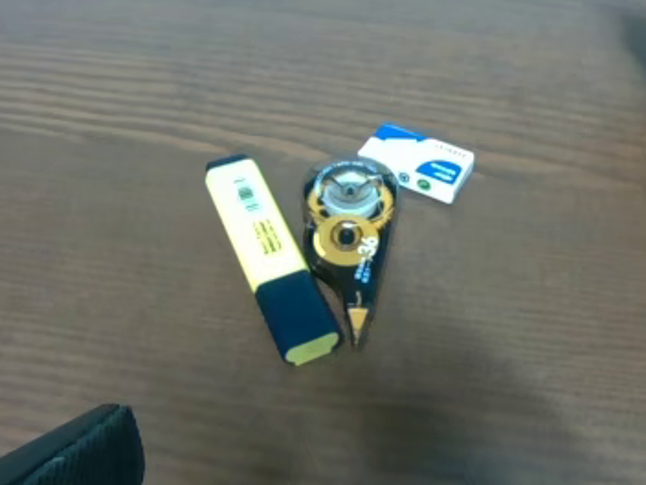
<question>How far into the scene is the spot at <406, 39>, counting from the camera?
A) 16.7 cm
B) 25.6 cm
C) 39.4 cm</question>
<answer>C</answer>
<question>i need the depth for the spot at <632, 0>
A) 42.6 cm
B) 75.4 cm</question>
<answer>A</answer>
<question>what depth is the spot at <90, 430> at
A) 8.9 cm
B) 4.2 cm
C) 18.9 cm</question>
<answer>A</answer>
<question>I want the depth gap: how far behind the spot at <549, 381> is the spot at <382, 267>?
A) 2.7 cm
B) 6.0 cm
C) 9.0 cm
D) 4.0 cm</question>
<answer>D</answer>
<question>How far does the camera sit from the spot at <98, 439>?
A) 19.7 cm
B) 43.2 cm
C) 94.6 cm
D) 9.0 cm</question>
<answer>D</answer>
